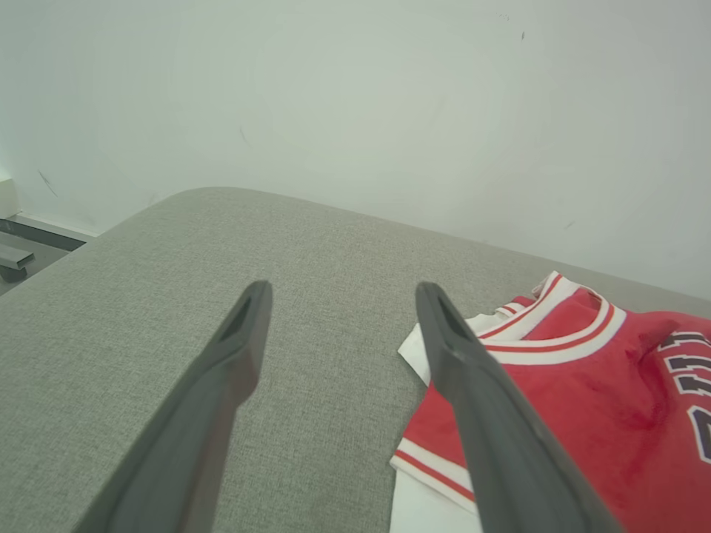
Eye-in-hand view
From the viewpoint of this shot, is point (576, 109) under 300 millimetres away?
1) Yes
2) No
2
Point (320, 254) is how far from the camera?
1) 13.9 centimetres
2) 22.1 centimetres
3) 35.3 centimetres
3
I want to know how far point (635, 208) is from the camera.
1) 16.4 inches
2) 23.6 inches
2
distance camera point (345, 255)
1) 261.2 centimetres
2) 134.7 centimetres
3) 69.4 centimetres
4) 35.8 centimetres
4
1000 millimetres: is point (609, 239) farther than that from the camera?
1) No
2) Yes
1
